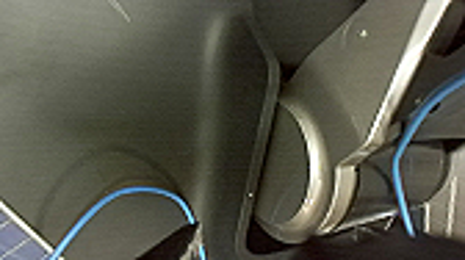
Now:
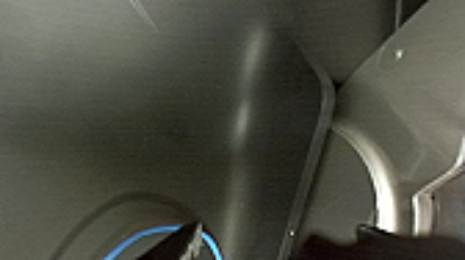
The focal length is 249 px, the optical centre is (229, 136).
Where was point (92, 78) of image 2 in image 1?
[76, 59]
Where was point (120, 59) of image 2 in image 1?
[99, 44]
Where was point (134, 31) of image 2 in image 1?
[110, 21]
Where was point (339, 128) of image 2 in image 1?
[285, 103]
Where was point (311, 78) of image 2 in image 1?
[260, 60]
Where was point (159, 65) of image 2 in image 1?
[132, 49]
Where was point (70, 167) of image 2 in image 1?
[60, 130]
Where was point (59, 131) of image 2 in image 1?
[50, 101]
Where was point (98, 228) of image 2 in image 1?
[84, 182]
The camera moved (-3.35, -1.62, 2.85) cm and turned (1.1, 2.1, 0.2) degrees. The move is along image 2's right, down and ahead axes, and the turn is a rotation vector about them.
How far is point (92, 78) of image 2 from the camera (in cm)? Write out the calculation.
In image 1: (76, 59)
Lens distortion: small
Corrected for the turn = (76, 59) rotated by (-1.1, -2.1, -0.2) degrees = (64, 63)
Disparity in x = 64 - 92 = -28 px
Pixels from centre = 64 - 229 = -165 px
Depth = (focal length · move right - pixels from centre · move ahead) / disparity = (249 · (-3.35) - (-165) · 2.85) / (-28) = (-834.15 - (-470.25)) / (-28) = -363.9 / (-28) = 13.0 cm
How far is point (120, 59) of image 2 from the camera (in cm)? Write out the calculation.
In image 1: (99, 44)
Lens distortion: small
Corrected for the turn = (99, 44) rotated by (-1.1, -2.1, -0.2) degrees = (88, 48)
Disparity in x = 88 - 120 = -32 px
Pixels from centre = 88 - 229 = -141 px
Depth = (focal length · move right - pixels from centre · move ahead) / disparity = (249 · (-3.35) - (-141) · 2.85) / (-32) = (-834.15 - (-401.85)) / (-32) = -432.3 / (-32) = 13.5 cm
